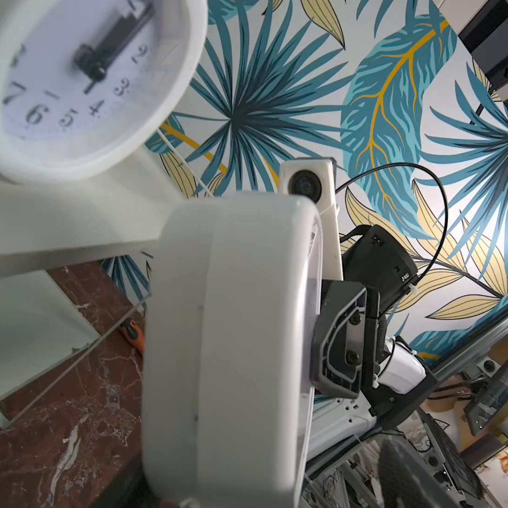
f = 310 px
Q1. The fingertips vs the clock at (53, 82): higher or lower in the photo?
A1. lower

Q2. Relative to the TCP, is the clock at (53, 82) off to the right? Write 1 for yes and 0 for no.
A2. 0

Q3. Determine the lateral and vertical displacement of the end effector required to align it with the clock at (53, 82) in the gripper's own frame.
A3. left by 70 mm, up by 95 mm

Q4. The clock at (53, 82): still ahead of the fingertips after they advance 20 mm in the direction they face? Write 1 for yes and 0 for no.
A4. 1

